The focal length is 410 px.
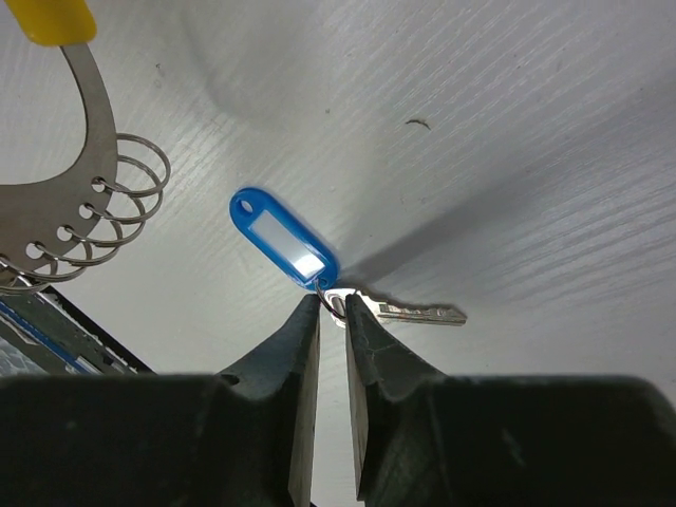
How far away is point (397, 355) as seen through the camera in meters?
0.09

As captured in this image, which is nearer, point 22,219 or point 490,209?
point 22,219

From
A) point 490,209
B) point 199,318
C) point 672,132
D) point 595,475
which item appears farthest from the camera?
point 199,318

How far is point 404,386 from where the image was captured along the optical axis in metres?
0.07

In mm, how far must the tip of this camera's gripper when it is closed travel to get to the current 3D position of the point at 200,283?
77

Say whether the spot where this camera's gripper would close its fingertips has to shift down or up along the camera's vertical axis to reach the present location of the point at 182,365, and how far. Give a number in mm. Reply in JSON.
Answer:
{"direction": "down", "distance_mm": 52}

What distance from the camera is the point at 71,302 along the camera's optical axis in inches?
10.15

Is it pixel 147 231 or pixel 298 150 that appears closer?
pixel 298 150

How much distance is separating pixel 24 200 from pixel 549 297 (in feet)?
0.47

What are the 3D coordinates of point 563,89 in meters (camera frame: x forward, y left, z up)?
(0.095, -0.052, 0.038)

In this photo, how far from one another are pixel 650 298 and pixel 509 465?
0.12 meters

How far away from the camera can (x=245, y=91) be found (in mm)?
125

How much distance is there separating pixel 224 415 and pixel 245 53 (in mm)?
109

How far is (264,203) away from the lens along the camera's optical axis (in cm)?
14.6

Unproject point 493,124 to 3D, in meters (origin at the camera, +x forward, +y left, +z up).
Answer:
(0.105, -0.040, 0.033)

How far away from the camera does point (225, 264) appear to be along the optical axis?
0.18 meters

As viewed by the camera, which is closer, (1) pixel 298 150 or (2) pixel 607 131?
(2) pixel 607 131

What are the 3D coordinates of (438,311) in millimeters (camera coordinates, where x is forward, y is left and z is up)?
(149, -37, -20)

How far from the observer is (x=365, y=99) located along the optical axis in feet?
0.37

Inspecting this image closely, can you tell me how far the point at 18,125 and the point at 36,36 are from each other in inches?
4.14

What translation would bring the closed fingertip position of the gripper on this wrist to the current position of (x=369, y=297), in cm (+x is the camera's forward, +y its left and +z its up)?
(0.8, -1.4, 0.1)

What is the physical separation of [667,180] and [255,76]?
111mm

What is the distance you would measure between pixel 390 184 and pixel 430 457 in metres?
0.10

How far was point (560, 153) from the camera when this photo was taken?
103 millimetres

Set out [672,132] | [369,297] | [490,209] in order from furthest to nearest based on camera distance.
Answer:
[369,297]
[490,209]
[672,132]

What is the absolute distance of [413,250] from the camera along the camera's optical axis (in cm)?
13.8

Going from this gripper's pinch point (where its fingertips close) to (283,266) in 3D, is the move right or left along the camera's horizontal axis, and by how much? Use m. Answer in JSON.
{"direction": "left", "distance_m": 0.019}
